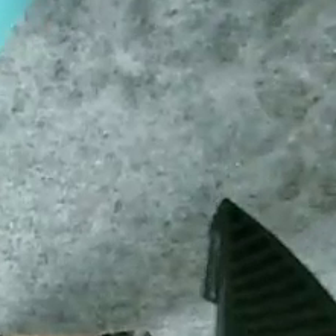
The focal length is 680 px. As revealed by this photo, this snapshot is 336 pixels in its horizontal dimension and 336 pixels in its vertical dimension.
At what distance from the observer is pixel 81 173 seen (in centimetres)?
17.4

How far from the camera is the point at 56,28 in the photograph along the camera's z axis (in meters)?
0.141

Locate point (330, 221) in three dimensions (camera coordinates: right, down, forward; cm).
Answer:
(4.6, 1.5, 21.0)

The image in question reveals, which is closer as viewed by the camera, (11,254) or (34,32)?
(34,32)

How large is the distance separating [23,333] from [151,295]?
0.041 meters

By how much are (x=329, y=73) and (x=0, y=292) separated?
11.0 cm

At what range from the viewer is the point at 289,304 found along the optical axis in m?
0.103

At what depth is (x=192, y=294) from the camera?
0.226m

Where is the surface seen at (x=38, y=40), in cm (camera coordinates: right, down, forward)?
(-2.7, -2.7, 14.2)

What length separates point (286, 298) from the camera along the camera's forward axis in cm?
10.4

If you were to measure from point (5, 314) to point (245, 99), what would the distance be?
100 mm

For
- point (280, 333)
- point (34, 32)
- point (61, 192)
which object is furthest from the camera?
point (61, 192)

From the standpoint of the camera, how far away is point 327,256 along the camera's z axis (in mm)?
223

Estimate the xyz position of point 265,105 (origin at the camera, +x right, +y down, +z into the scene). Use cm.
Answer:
(2.3, -1.5, 16.9)

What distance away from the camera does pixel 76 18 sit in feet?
0.460

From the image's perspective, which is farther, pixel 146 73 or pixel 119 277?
pixel 119 277

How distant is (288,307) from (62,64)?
0.073 m

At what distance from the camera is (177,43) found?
0.150 metres

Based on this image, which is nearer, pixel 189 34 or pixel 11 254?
pixel 189 34

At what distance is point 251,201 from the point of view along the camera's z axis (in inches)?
7.72

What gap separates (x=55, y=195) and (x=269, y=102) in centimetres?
5.9

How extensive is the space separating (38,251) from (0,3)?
8.7cm

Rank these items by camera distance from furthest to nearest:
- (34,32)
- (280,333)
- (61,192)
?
(61,192) → (34,32) → (280,333)
